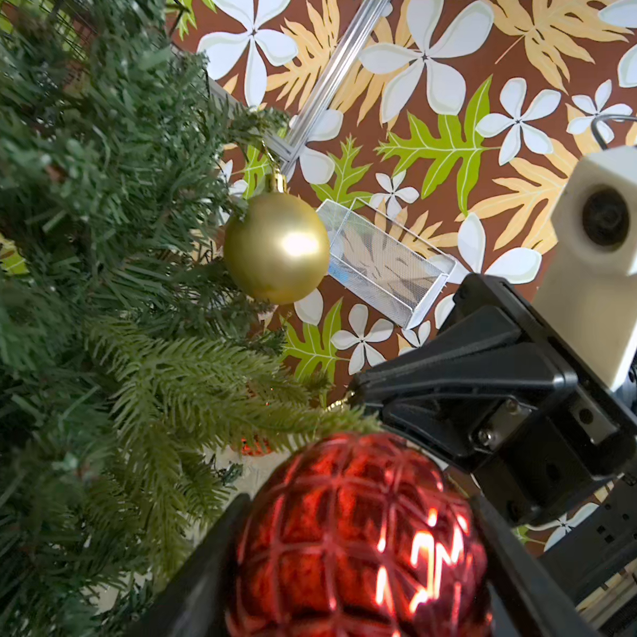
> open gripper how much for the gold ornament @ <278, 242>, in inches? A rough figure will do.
2 in.
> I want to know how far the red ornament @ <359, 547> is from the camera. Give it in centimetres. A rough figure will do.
6 cm.
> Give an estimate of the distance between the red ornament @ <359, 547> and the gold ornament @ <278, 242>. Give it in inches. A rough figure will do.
6 in.
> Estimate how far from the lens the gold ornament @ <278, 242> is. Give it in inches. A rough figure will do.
7 in.
